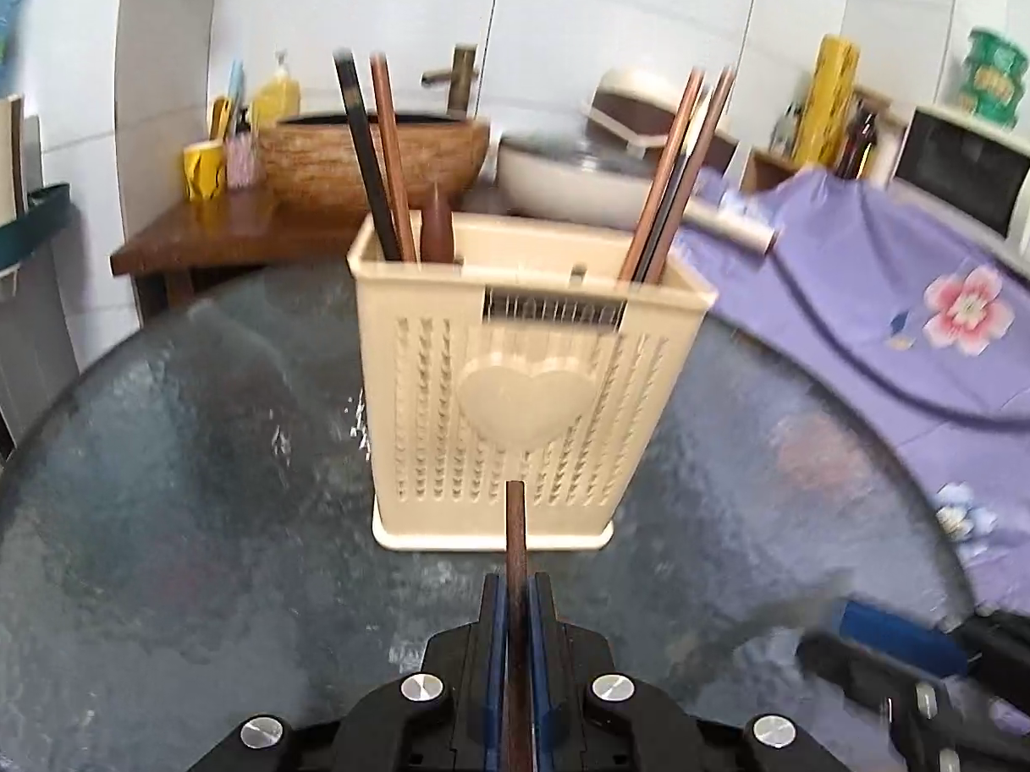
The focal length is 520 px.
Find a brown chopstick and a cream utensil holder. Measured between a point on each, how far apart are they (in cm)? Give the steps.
Brown chopstick: pixel (395, 180), depth ≈ 20.6 cm
Cream utensil holder: pixel (518, 359), depth ≈ 20.0 cm
Offset in the image plane ≈ 10.2 cm
Depth offset = 20.6 − 20.0 = 0.6 cm
Total distance = √(offset in the image plane² + depth offset²) = √(10.2² + 0.6²) = 10.2 cm
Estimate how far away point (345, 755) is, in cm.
6.3
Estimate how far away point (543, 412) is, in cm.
21.9
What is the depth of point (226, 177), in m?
0.782
